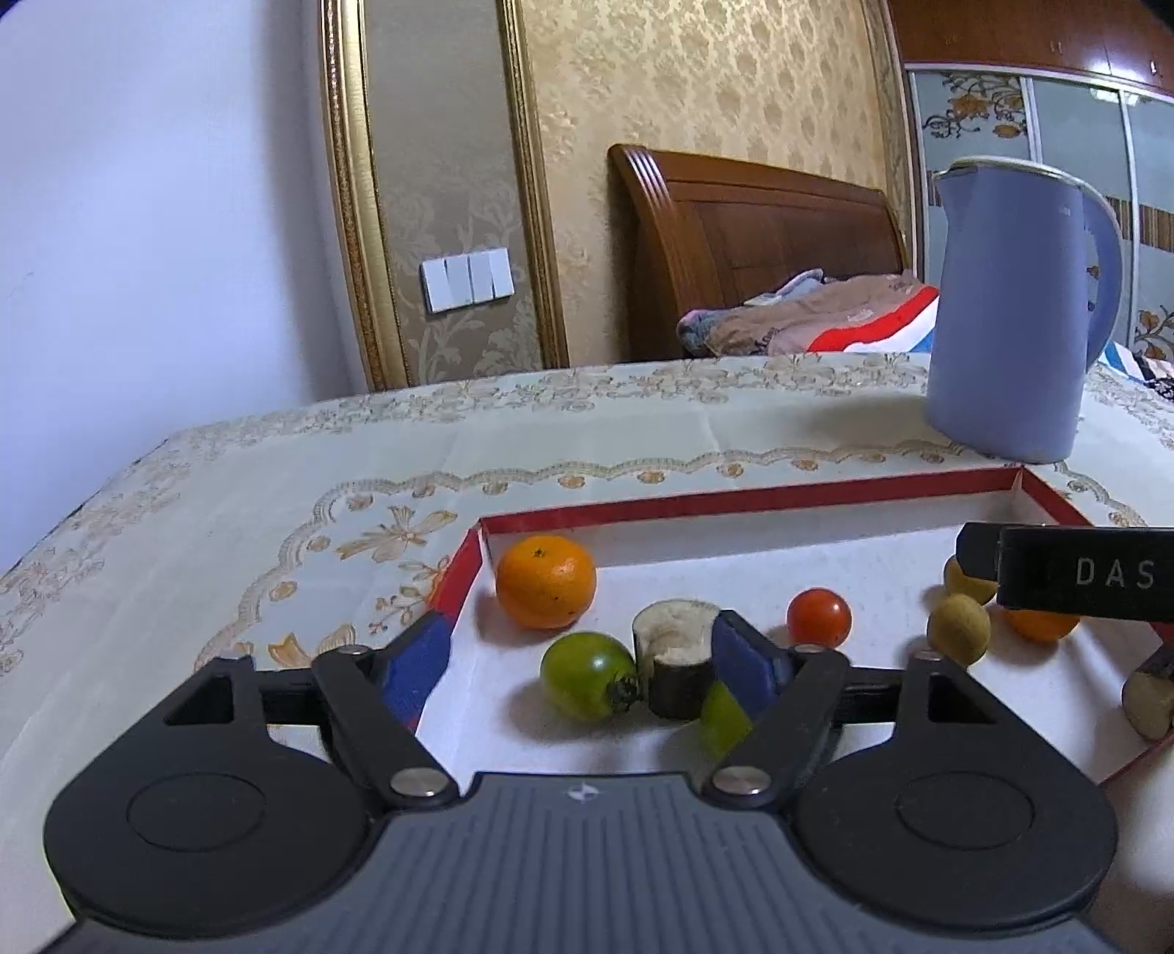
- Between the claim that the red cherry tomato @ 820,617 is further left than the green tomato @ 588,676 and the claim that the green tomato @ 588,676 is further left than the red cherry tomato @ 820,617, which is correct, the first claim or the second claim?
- The second claim.
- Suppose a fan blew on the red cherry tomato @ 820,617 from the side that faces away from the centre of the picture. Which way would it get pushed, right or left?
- Left.
